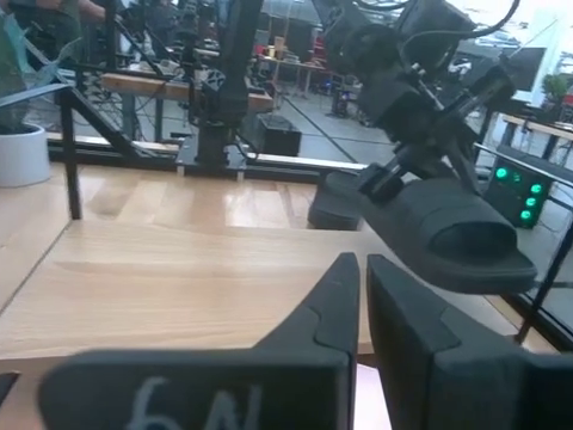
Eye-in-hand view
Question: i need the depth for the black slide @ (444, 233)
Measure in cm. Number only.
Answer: 34.4

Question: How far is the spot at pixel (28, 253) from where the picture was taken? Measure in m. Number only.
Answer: 0.425

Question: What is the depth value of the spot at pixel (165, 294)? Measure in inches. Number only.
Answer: 12.5

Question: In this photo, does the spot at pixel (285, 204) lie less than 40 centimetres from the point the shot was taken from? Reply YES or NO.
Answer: NO.

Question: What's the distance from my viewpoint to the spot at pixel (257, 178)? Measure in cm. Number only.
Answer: 74.4

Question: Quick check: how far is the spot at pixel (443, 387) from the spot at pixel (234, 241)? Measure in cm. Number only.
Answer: 37.6

